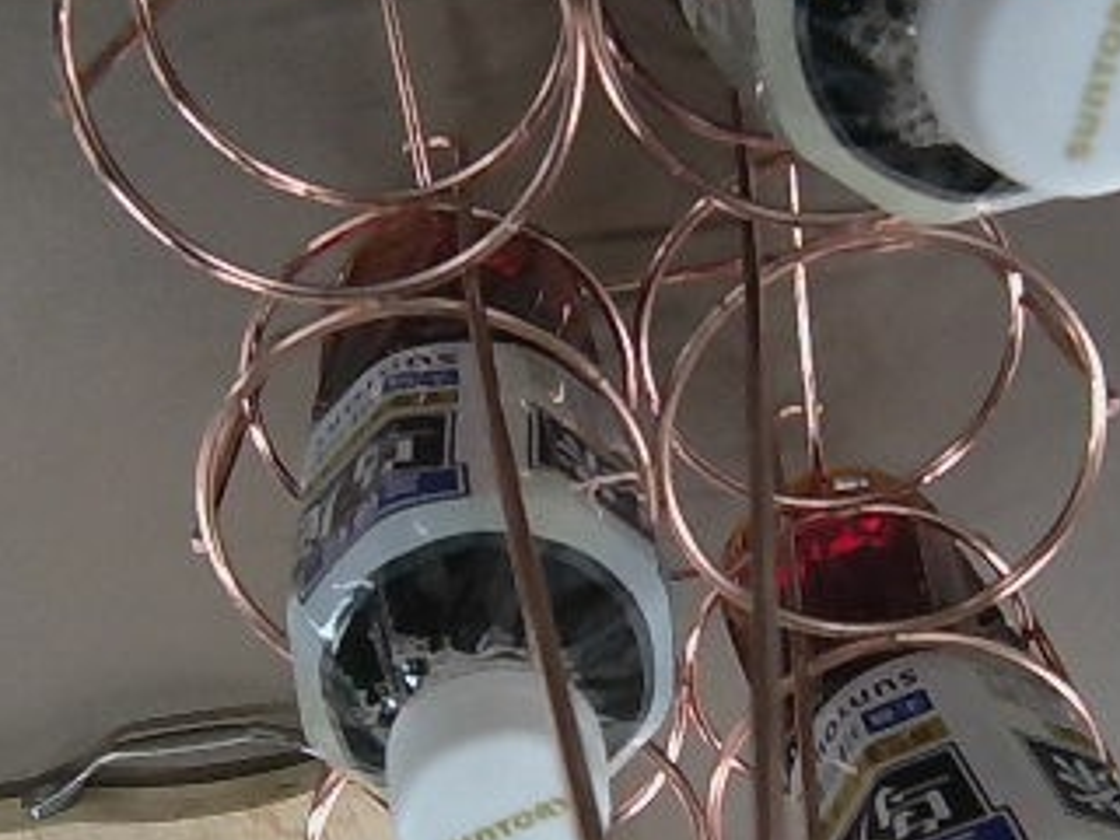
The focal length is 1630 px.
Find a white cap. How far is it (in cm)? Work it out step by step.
Pixel: (477, 782)
Endpoints: (392, 812), (562, 771)
Size in the image = sqrt((562 - 392)^2 + (812 - 771)^2) = 175 px
Real size: about 2.7 cm
Distance from the camera = focal length * real size / size in the image = 1630 * 2.7 / 175 = 25.1 cm
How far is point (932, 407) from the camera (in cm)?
44.7
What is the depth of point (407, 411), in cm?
31.5
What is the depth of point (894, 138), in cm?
24.0
